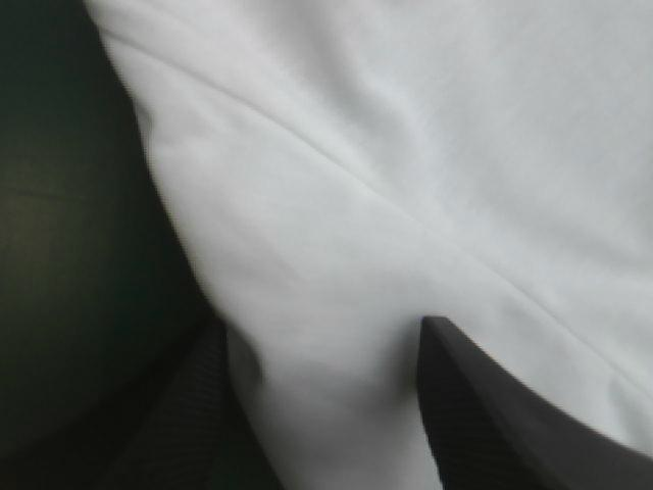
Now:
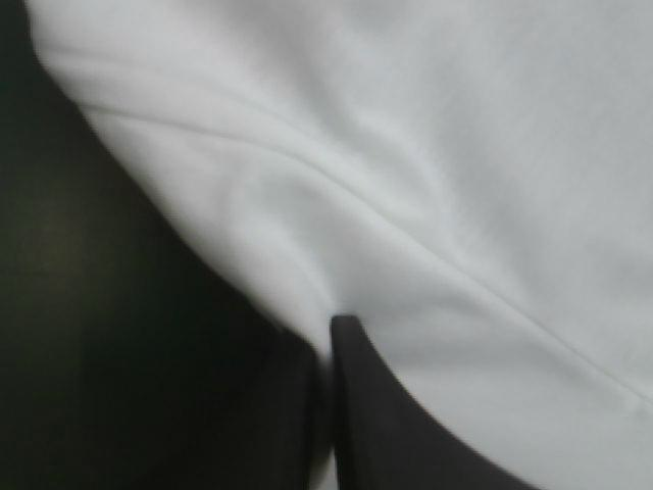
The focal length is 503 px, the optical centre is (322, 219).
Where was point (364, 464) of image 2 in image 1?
on the gripper
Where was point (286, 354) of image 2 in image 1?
on the gripper
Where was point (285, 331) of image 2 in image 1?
on the gripper
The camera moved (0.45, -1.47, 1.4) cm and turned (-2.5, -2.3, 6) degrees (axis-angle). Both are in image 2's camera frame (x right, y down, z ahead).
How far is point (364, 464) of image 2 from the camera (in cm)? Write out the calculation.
Match in image 1: it moves with the camera, so can't triangulate
Depth by eye ≈ 6.3 cm
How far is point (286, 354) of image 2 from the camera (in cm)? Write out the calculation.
Match in image 1: it moves with the camera, so can't triangulate
Depth by eye ≈ 9.6 cm
